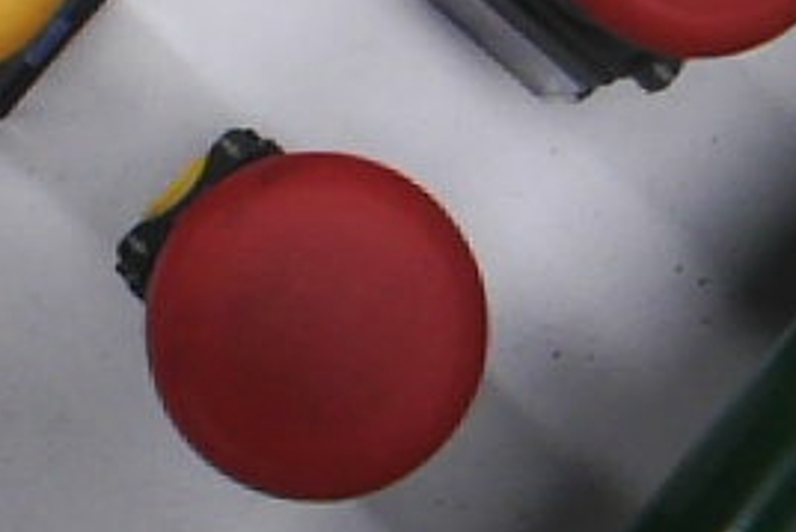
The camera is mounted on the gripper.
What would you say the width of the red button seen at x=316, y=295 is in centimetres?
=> about 3.8 cm
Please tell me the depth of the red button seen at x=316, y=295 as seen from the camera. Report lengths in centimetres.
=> about 16.1 cm
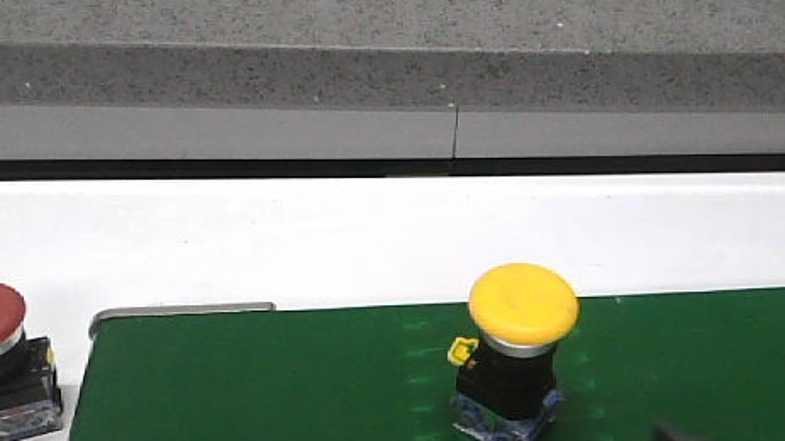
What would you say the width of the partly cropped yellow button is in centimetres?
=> about 3.7 cm
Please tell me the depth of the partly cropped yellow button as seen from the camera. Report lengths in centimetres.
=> about 28.6 cm
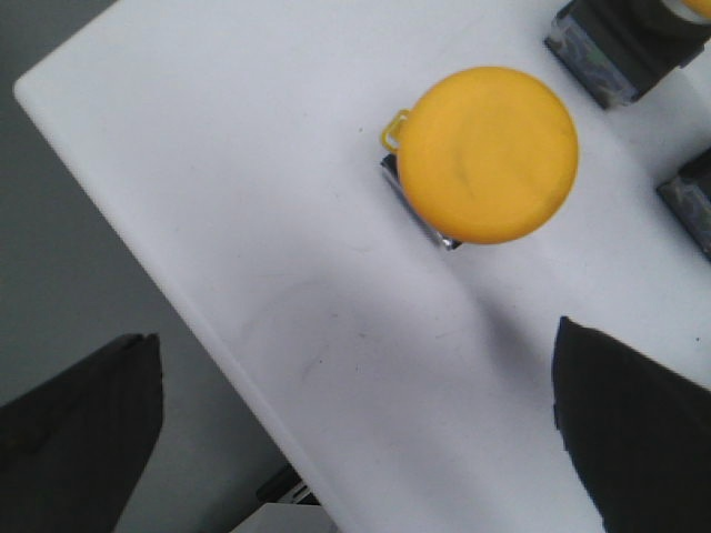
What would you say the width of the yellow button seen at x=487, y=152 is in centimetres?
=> about 3.8 cm
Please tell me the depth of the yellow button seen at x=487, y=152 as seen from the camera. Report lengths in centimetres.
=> about 11.4 cm
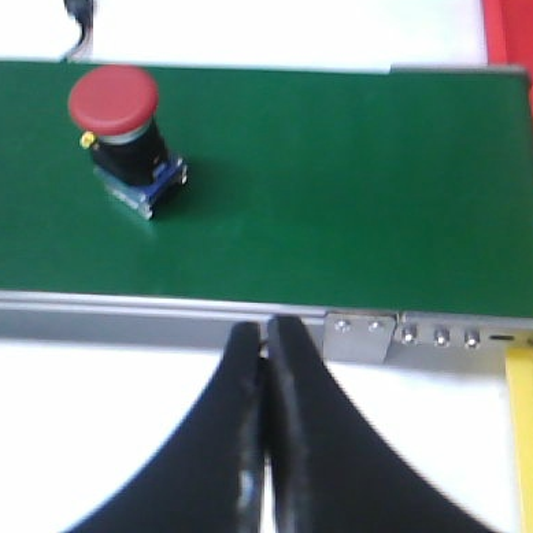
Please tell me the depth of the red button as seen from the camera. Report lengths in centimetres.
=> about 28.6 cm
